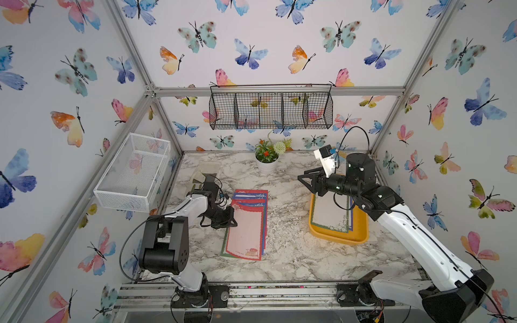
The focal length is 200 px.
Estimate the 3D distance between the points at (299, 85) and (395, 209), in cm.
69.7
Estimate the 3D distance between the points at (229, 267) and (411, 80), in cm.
112.7
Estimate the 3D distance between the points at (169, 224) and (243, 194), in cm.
55.3
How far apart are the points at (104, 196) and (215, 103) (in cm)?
60.0
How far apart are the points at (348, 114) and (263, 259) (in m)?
0.841
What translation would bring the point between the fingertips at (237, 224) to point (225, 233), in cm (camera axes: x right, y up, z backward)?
-5.1, -4.1, -0.7
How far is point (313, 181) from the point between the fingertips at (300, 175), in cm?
8.2
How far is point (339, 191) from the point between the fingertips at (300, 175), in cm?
14.4
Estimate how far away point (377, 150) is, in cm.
122.5
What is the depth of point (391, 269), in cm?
82.1
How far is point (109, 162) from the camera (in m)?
0.650
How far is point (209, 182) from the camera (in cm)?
79.4
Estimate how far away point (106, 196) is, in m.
0.607
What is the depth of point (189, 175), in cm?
113.1
